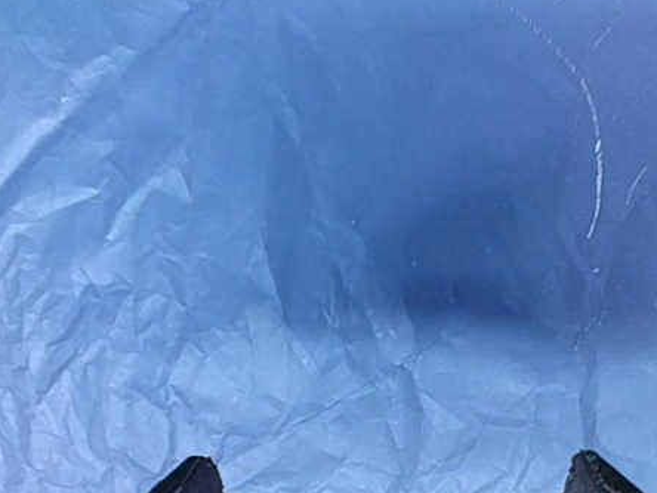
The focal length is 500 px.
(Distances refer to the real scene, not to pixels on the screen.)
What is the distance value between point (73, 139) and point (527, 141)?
0.144 metres

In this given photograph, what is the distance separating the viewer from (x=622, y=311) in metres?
0.126

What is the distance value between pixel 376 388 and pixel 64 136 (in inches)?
5.16

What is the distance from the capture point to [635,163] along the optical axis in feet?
0.394

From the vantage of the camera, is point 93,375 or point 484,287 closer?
point 484,287

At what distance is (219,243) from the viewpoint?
0.147 meters

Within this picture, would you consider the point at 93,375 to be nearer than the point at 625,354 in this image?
No

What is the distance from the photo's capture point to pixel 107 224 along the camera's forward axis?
15.5cm

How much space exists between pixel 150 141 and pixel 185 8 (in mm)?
43

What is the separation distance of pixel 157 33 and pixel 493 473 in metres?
0.172

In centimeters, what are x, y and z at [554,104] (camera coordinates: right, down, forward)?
(6.1, -3.8, 12.3)

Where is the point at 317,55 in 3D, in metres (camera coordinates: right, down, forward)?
(-0.004, -0.053, 0.134)

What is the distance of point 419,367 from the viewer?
14.0 cm

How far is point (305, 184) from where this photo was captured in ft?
0.458

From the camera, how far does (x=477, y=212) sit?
0.131 meters

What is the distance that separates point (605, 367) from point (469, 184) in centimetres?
6.8

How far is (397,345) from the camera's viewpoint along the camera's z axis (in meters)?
0.140

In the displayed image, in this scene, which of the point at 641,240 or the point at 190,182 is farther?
the point at 190,182

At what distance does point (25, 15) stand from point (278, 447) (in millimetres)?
178

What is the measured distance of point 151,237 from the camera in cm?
15.2

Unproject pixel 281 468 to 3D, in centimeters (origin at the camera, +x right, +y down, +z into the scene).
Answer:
(-1.6, 7.2, 15.2)
